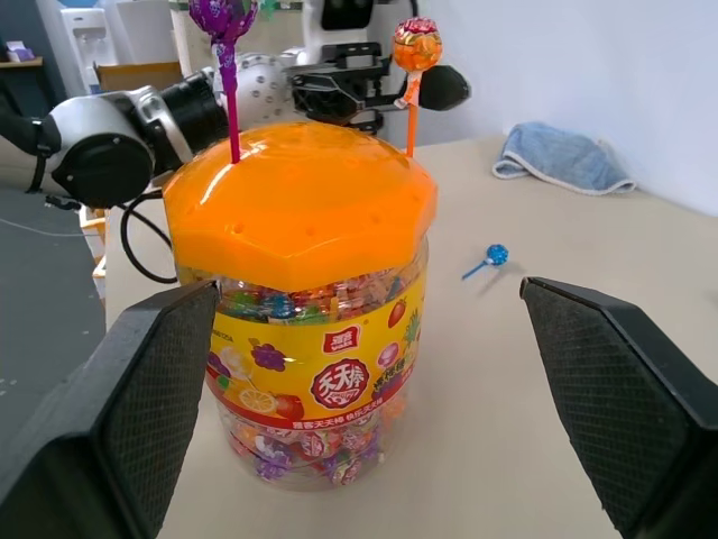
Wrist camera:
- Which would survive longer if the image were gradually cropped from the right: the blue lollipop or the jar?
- the jar
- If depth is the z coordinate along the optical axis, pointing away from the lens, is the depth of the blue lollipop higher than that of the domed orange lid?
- yes
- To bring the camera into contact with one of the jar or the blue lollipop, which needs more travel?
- the blue lollipop
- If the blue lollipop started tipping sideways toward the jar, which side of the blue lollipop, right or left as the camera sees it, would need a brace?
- left
